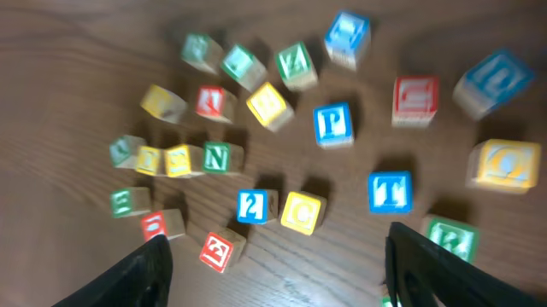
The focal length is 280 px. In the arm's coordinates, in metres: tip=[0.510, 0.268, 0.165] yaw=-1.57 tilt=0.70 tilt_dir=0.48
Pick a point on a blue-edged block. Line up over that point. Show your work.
Blue-edged block: pixel (390, 183)
Spot straight below the gripper: (340, 221)
Gap right in the picture: about 0.044 m
Gap up in the picture: about 0.031 m
Picture right, in the arm's axes = (cos(yaw), sin(yaw)) = (cos(-1.57), sin(-1.57)) = (0.001, -1.000)
Picture up, in the arm's axes = (-sin(yaw), cos(yaw)) = (1.000, 0.001)
Move = gap right * picture right + gap up * picture up = 0.044 * (0.001, -1.000) + 0.031 * (1.000, 0.001) = (0.031, -0.044) m
Goal = tip + move = (0.510, 0.268) + (0.031, -0.044) = (0.541, 0.224) m
Length of the move = sqrt(0.031^2 + (-0.044)^2) = 0.054 m
Already lined up (within 0.02 m)? 0.054 >= 0.02, so no
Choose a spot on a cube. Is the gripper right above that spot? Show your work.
Cube: pixel (497, 80)
Spot straight below the gripper: (340, 221)
Gap right in the picture: about 0.119 m
Gap up in the picture: about 0.103 m
Picture right, in the arm's axes = (cos(yaw), sin(yaw)) = (cos(-1.57), sin(-1.57)) = (0.001, -1.000)
Picture up, in the arm's axes = (-sin(yaw), cos(yaw)) = (1.000, 0.001)
Move = gap right * picture right + gap up * picture up = 0.119 * (0.001, -1.000) + 0.103 * (1.000, 0.001) = (0.103, -0.119) m
Goal = tip + move = (0.510, 0.268) + (0.103, -0.119) = (0.613, 0.149) m
Length of the move = sqrt(0.103^2 + (-0.119)^2) = 0.157 m
Lined up (within 0.02 m)? 0.157 >= 0.02, so no
